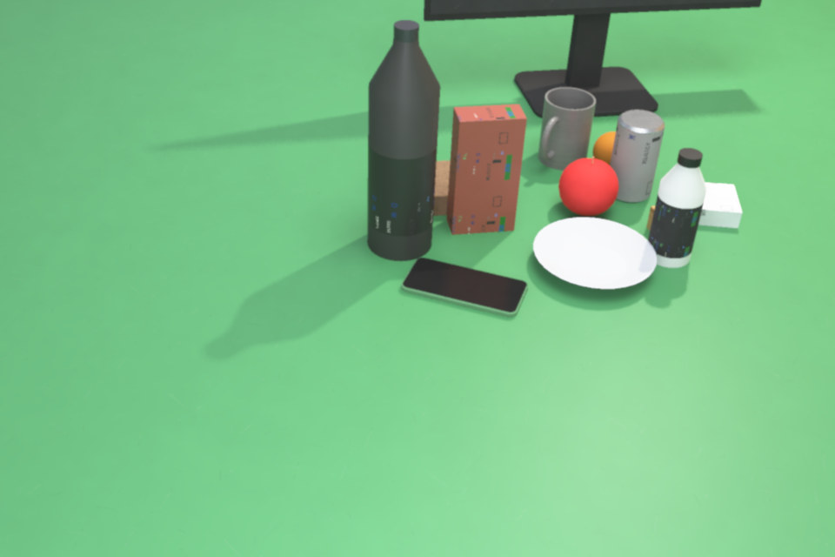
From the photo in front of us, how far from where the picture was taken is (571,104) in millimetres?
1544

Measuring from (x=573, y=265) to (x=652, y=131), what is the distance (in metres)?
0.231

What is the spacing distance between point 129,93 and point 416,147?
682mm

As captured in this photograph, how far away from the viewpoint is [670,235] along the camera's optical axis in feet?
4.295

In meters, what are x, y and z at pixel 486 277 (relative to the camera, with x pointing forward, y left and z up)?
(1.292, -0.089, 0.002)

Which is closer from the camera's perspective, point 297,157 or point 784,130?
point 297,157

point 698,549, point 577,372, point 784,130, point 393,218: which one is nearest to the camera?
point 698,549

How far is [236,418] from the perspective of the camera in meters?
1.084

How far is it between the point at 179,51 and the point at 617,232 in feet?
2.985

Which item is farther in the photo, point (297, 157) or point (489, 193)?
point (297, 157)

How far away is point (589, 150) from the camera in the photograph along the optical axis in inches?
62.46

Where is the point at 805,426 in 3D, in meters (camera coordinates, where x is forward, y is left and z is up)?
(1.106, -0.430, -0.163)

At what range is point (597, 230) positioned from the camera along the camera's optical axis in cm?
137.7

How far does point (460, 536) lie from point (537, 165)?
0.727m

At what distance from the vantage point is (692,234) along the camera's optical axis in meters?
1.314

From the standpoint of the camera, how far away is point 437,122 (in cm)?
123.6

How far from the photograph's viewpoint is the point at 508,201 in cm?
136.2
